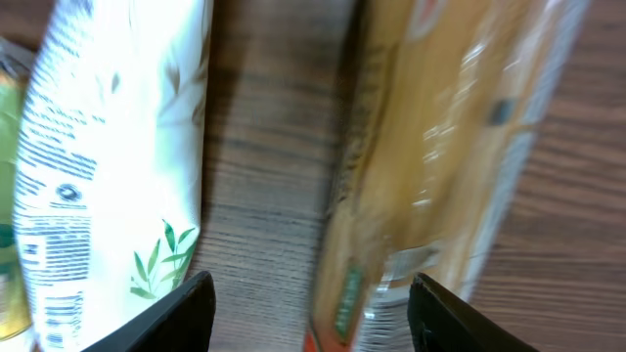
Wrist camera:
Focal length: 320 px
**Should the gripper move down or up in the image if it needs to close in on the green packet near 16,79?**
Up

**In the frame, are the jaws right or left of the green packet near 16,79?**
Right

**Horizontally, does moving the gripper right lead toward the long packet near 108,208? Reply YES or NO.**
NO

